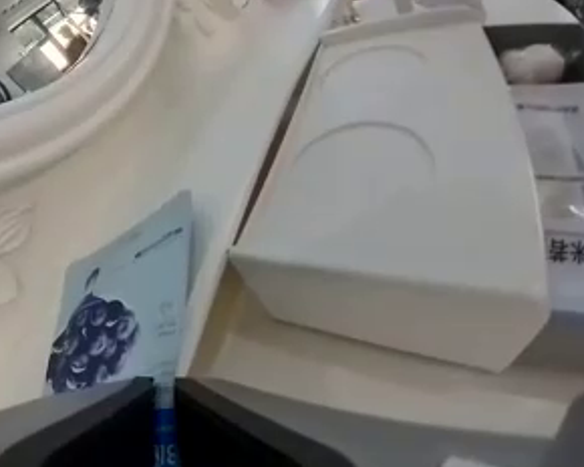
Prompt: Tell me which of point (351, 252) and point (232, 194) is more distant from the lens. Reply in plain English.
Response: Point (232, 194) is more distant.

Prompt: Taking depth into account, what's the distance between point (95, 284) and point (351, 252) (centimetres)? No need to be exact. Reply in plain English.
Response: Looks like 14 cm.

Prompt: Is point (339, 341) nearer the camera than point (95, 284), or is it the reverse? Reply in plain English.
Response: Point (95, 284), it seems.

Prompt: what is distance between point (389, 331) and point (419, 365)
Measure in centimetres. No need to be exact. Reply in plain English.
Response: ~3 cm

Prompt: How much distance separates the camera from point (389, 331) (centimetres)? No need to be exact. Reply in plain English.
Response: It's 17 cm away.

